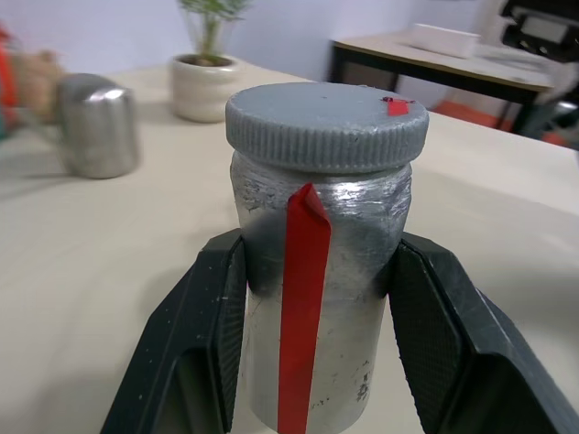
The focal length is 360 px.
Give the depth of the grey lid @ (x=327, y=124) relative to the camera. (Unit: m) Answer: 0.069 metres
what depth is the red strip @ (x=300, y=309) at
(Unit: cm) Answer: 8.4 centimetres
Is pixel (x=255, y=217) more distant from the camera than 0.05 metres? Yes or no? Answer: yes
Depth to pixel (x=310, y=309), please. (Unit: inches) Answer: 3.3 inches
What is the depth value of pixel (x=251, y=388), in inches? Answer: 4.3 inches
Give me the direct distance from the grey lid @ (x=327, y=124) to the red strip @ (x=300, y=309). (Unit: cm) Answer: 4.2 centimetres
